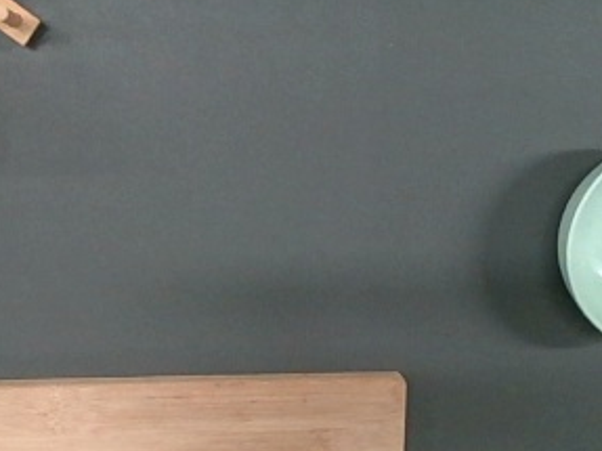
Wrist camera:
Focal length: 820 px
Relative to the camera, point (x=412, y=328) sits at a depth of 57 cm.
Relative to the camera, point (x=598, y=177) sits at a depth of 52 cm.
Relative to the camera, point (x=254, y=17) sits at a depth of 52 cm.
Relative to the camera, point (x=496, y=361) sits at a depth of 58 cm.
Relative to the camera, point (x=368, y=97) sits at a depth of 54 cm.
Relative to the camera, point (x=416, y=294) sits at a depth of 56 cm.
